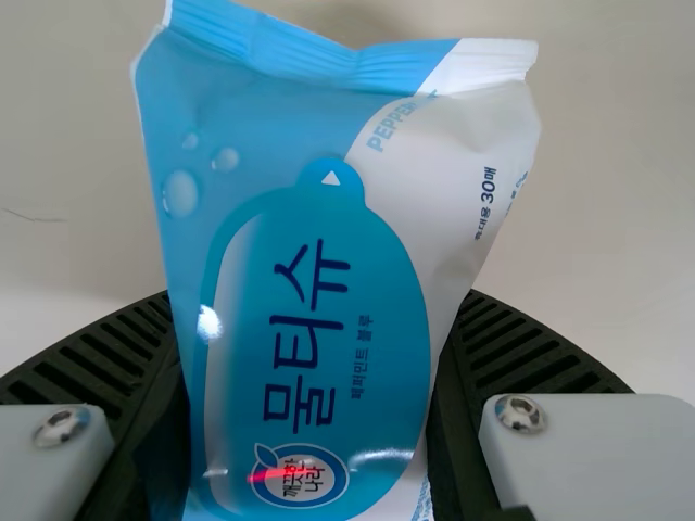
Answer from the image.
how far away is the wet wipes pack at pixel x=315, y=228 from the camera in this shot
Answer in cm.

7.8 cm

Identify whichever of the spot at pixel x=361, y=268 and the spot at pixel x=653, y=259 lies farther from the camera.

The spot at pixel x=653, y=259

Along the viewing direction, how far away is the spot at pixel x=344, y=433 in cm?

8.4 cm

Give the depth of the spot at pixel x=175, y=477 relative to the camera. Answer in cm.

8.1 cm

